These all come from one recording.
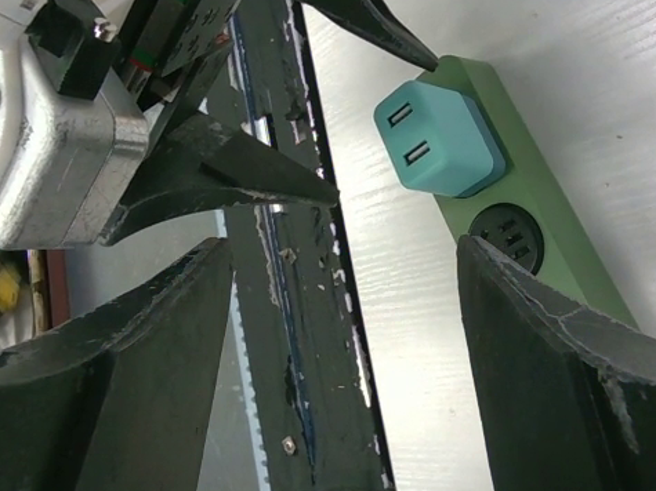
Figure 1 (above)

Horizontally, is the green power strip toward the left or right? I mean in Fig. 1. Right
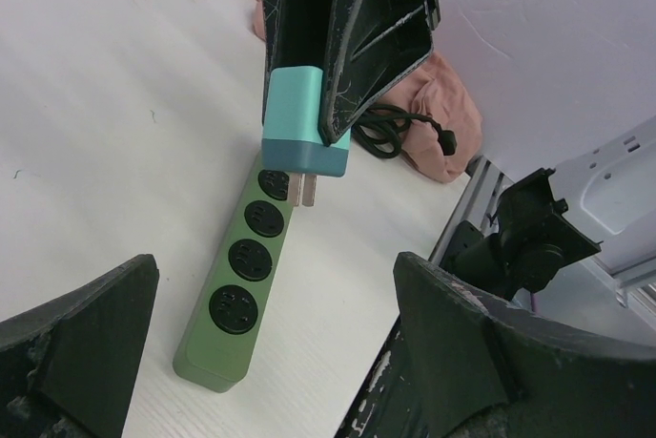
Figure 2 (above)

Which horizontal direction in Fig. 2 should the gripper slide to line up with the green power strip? Left
